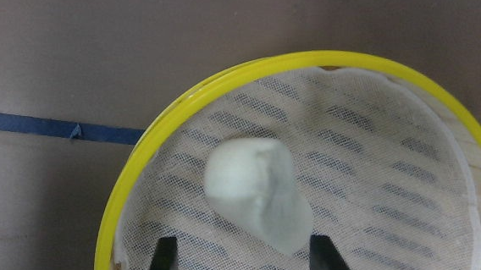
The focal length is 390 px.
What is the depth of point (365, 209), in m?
0.23
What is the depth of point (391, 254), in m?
0.23
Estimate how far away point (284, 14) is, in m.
0.25
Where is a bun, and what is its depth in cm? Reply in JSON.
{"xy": [257, 194], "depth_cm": 21.2}
